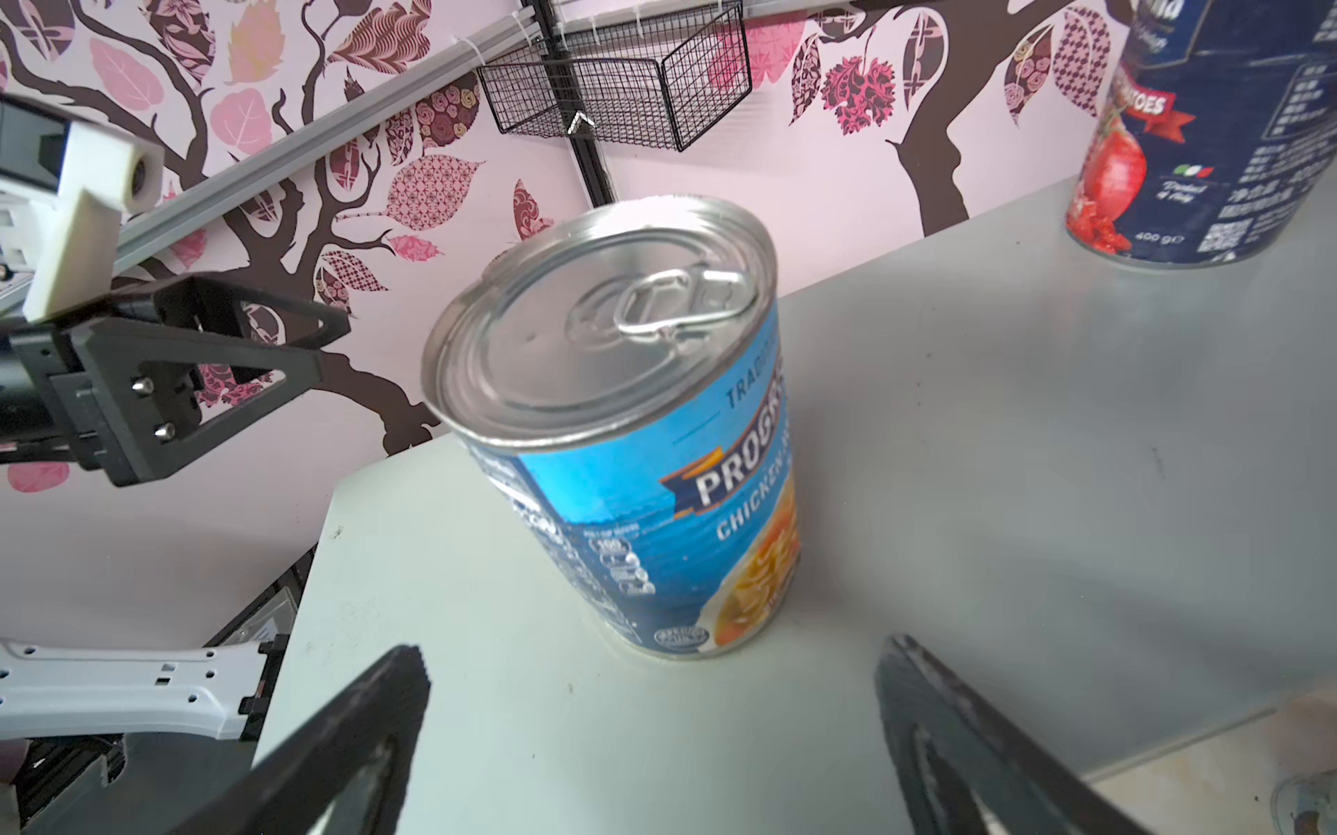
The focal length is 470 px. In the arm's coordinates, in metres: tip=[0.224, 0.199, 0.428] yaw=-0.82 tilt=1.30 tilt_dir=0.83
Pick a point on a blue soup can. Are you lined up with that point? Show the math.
Blue soup can: at (606, 372)
Going straight down, the gripper lands at: (705, 751)
Error right in the image ~ 0.003 m
Error up in the image ~ 0.037 m
Image right, in the arm's axes = (cos(yaw), sin(yaw)) = (cos(-0.82), sin(-0.82)) = (0.682, -0.731)
Image up, in the arm's axes = (-sin(yaw), cos(yaw)) = (0.731, 0.682)
Move = error right * image right + error up * image up = 0.003 * (0.682, -0.731) + 0.037 * (0.731, 0.682) = (0.029, 0.023) m
New position = tip + move = (0.224, 0.199) + (0.029, 0.023) = (0.253, 0.222) m
Distance to move = sqrt(0.029**2 + 0.023**2) = 0.037 m
Lined up (within 0.02 m)? 0.037 >= 0.02, so no
